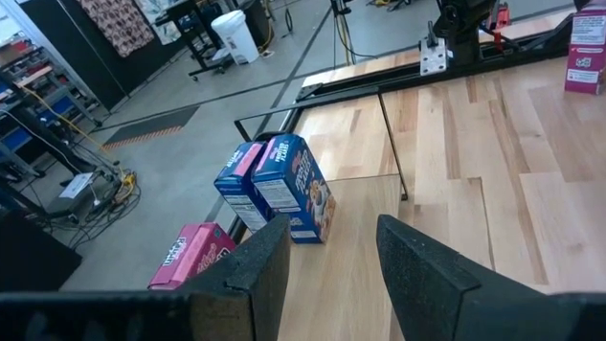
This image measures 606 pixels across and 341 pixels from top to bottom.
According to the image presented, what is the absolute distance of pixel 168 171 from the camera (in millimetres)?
2834

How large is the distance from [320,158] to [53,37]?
5472 mm

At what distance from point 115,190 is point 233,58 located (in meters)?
2.426

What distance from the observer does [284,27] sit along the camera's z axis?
4.928m

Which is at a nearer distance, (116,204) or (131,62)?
(116,204)

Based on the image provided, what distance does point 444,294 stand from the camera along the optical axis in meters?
0.063

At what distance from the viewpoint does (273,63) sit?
3.907 meters

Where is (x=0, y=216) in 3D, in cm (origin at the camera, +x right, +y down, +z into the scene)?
(-184.7, 28.4, 189.4)

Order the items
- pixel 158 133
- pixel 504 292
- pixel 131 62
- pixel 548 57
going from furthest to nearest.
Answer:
1. pixel 131 62
2. pixel 158 133
3. pixel 548 57
4. pixel 504 292

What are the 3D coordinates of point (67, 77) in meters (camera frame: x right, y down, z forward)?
(-3.573, -1.416, 4.705)

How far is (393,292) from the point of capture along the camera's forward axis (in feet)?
0.292

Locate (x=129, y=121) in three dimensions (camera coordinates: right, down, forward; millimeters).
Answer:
(-2475, -704, 4434)

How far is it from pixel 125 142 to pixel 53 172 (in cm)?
92.2

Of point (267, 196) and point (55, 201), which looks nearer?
point (267, 196)

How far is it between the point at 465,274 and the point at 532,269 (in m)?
0.331

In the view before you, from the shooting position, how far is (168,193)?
100.12 inches

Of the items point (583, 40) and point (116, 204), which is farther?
point (116, 204)

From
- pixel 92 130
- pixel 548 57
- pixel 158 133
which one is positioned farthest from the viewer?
pixel 92 130

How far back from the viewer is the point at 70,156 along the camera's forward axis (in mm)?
3100

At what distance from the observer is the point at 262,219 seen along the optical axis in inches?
14.79

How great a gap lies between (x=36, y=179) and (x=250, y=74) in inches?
115.61

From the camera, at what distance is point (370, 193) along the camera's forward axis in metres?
0.419

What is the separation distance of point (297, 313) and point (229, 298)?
31.3 cm
